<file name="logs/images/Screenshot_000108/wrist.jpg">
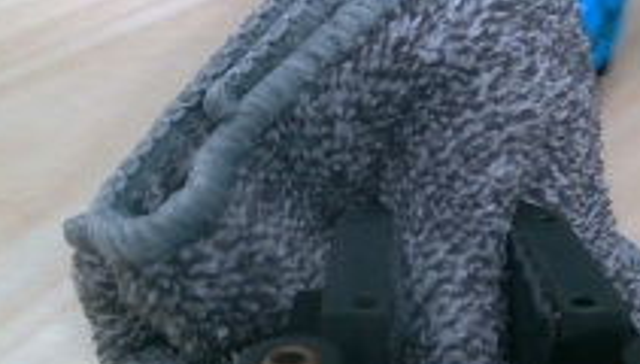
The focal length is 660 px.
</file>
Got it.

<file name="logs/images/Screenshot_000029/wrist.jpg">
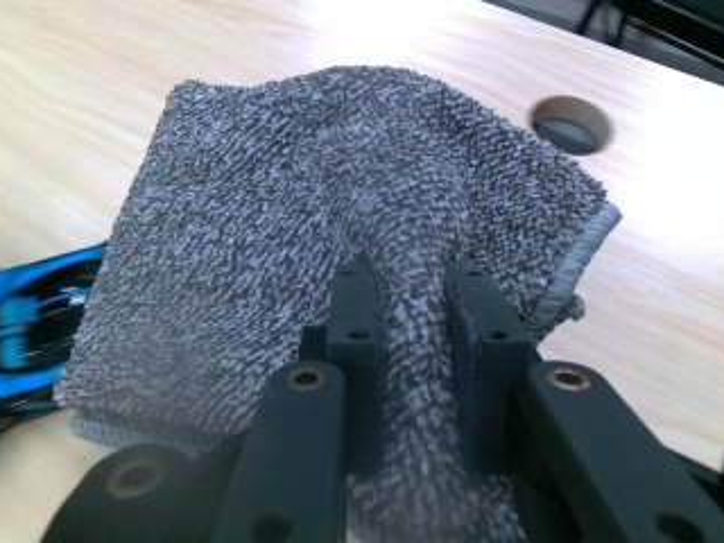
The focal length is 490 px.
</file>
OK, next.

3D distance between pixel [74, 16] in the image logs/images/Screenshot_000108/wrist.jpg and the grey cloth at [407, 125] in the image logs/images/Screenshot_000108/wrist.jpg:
8.9 centimetres.
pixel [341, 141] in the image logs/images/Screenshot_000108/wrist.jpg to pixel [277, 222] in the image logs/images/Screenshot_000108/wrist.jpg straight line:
1.4 centimetres.
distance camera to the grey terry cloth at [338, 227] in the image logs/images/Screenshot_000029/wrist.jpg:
11.3 centimetres.
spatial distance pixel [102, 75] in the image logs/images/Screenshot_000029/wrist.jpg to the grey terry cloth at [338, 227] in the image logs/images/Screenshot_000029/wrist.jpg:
28.2 centimetres.
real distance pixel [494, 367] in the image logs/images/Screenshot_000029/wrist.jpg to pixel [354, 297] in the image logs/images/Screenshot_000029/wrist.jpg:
2.6 centimetres.
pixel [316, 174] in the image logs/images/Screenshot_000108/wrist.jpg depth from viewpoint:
9.2 centimetres.
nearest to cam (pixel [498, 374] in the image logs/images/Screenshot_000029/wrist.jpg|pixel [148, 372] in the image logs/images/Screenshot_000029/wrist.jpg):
Pixel [498, 374] in the image logs/images/Screenshot_000029/wrist.jpg.
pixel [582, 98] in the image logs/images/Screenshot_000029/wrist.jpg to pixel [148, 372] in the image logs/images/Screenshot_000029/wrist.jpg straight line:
29.9 centimetres.
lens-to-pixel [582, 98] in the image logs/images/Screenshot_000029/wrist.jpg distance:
30.2 centimetres.
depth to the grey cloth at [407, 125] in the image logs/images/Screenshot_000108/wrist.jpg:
9.2 centimetres.
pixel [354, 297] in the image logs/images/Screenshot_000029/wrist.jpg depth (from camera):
8.4 centimetres.
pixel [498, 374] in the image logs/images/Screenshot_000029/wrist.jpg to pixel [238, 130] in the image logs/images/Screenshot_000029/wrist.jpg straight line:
9.9 centimetres.
